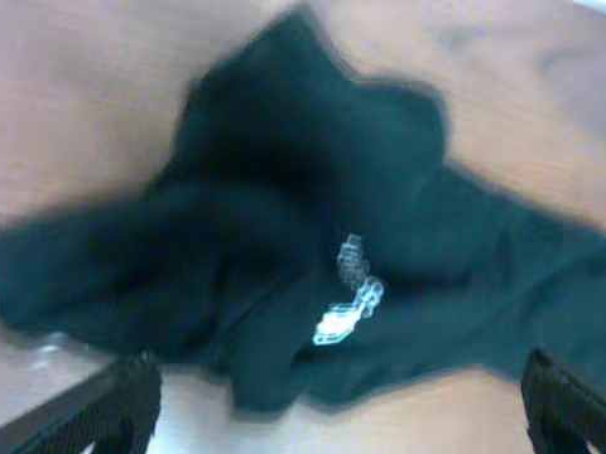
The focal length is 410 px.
Query: whats the distance gripper tips -> the small white logo at (346, 313)
Roughly is fine.
Result: Approx. 14 centimetres
Query: Left/right offset of the black cloth at (183, 273) with respect to the end effector? Roughly is fine.
Result: 8 centimetres left
